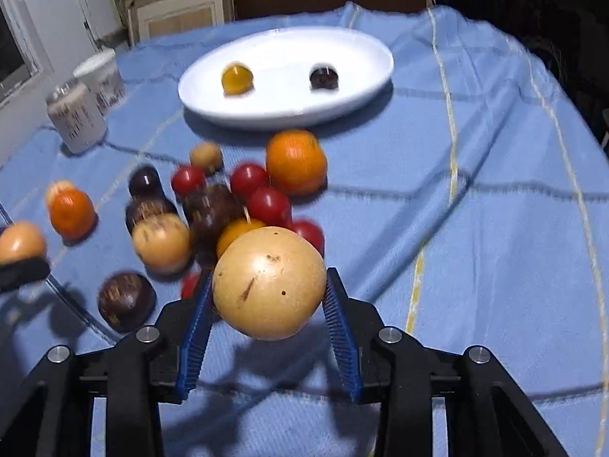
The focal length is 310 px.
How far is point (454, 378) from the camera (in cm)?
5.9
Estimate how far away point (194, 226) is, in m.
0.193
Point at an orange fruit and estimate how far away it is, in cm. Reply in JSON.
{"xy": [294, 156], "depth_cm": 21.5}
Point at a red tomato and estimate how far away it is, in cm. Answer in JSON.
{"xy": [250, 176], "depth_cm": 23.0}
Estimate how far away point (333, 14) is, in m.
0.556
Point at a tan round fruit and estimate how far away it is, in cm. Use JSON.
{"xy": [269, 278], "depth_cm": 9.9}
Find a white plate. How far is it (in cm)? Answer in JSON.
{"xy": [281, 58], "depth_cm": 41.4}
